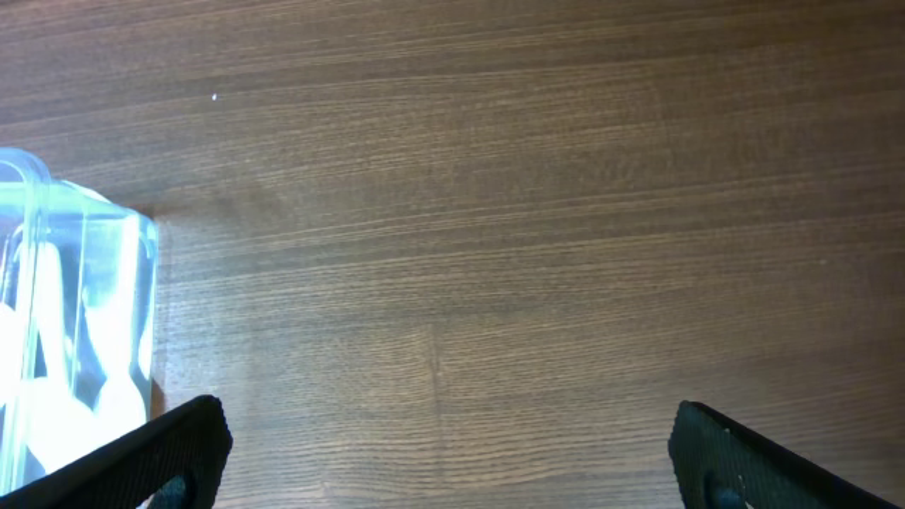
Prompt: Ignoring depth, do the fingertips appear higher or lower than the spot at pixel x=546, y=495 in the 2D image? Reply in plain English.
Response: In the 2D image, the fingertips appear higher than the spot at pixel x=546, y=495.

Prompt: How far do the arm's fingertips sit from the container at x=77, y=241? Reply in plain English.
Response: I'd put it at 33.3 centimetres.

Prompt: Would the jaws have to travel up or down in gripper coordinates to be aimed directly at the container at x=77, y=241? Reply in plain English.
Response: It's down.

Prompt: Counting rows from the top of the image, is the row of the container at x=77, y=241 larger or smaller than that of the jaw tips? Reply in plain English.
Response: The row number is smaller for the container at x=77, y=241.

